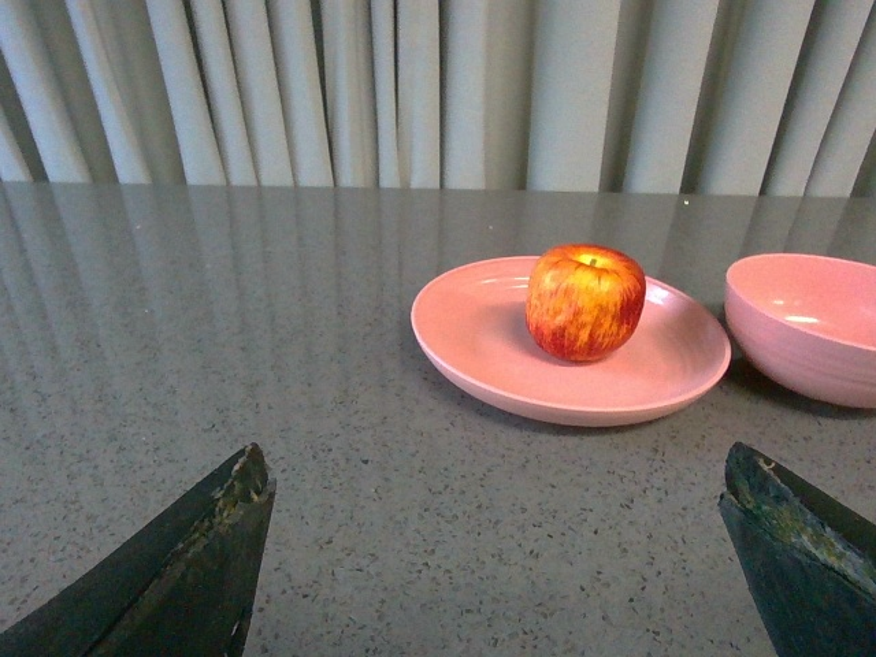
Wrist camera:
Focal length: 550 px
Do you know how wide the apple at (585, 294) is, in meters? My estimate is 0.066 meters.
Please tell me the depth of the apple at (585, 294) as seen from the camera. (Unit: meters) Somewhere near 0.299 meters.
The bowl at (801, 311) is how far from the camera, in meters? Maybe 0.373 meters.
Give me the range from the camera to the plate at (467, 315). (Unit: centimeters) 38.1 centimeters or so.
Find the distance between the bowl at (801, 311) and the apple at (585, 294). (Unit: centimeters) That's roughly 18.5 centimeters.
